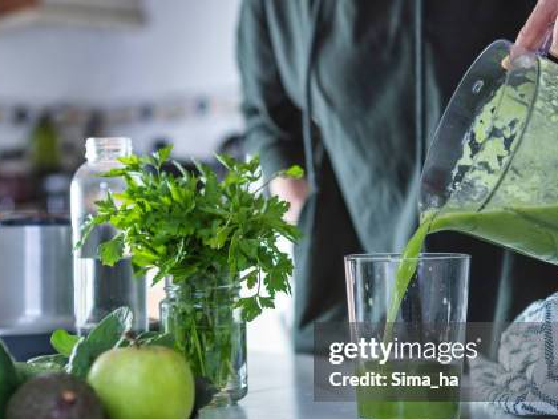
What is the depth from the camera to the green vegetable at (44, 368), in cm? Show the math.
Edge pixels: (16, 372), (66, 360)
Actual size across the view ≈ 4.7 cm
Size in pixels = sqrt((66 - 16)^2 + (372 - 360)^2) = 51 px
Focal length ≈ 1010 px
Distance = focal length * actual size / size in pixels = 1010 * 4.7 / 51 = 93.1 cm
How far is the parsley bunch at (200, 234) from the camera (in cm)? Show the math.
Edge pixels: (95, 201), (291, 279)
Actual size across the view ≈ 20.4 cm
Size in pixels = sqrt((291 - 95)^2 + (279 - 201)^2) = 211 px
Distance = focal length * actual size / size in pixels = 1010 * 20.4 / 211 = 97.6 cm
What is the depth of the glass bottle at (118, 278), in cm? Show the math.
Edge pixels: (124, 136), (132, 328)
Actual size across the view ≈ 23.2 cm
Size in pixels = sqrt((132 - 124)^2 + (328 - 136)^2) = 192 px
Distance = focal length * actual size / size in pixels = 1010 * 23.2 / 192 = 122.0 cm
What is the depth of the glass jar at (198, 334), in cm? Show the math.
Edge pixels: (217, 285), (217, 406)
Actual size across the view ≈ 12.0 cm
Size in pixels = 406 - 285 = 121 px
Distance = focal length * actual size / size in pixels = 1010 * 12.0 / 121 = 100.2 cm
